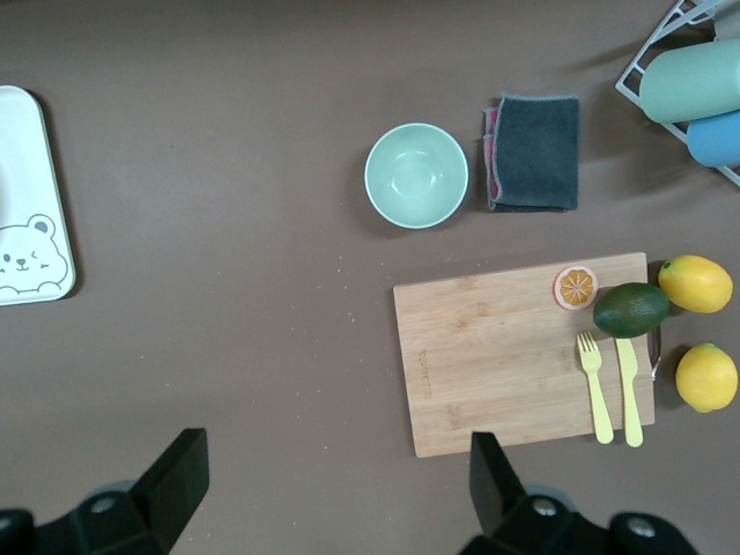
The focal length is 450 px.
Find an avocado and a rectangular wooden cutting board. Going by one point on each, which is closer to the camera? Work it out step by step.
Avocado: pixel (630, 309), depth ≈ 52.8 cm
Rectangular wooden cutting board: pixel (489, 352), depth ≈ 58.9 cm
Depths: 52.8 < 58.9
Answer: avocado
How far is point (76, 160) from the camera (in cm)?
56.2
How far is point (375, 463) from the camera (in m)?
0.62
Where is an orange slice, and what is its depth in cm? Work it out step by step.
Position in the image: (576, 283)
Edges: (575, 265), (575, 309)
Size in pixels = 309 - 265 = 44 px
Physical size ≈ 5.7 cm
Depth = focal length · physical size / size in pixels = 450 · 5.7 / 44 = 58.3 cm
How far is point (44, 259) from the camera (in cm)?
57.3
